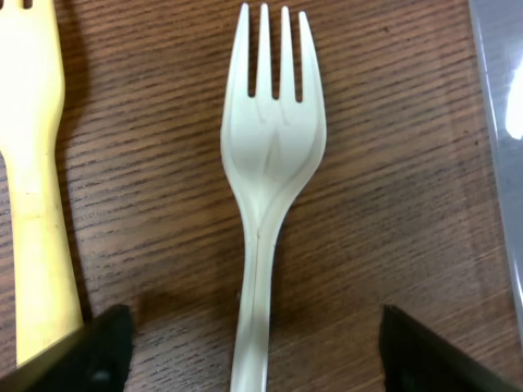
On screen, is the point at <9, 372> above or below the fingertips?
The point at <9, 372> appears below the fingertips in the image.

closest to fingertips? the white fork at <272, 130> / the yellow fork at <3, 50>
The white fork — that one's closer.

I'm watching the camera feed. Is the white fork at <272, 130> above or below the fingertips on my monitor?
The white fork at <272, 130> appears above the fingertips in the picture.

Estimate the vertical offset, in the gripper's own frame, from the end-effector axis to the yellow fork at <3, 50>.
The gripper should go 0.067 m up.

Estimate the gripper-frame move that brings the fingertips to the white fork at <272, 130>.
It's 0.005 m right, 0.046 m up and 0.025 m forward in the gripper's frame.

